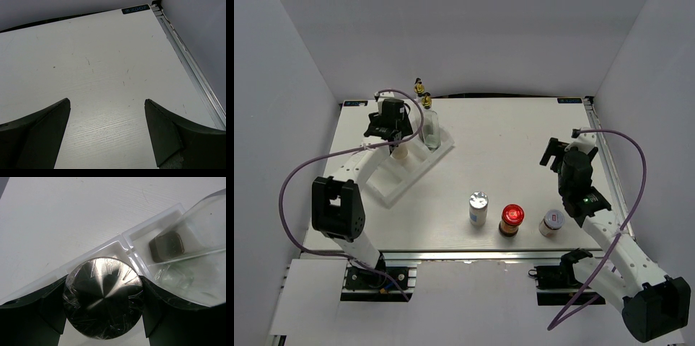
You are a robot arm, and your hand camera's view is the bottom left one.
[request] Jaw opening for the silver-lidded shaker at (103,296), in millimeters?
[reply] Roughly 64 millimeters.
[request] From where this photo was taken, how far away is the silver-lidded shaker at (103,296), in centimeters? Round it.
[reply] Estimated at 10 centimeters.
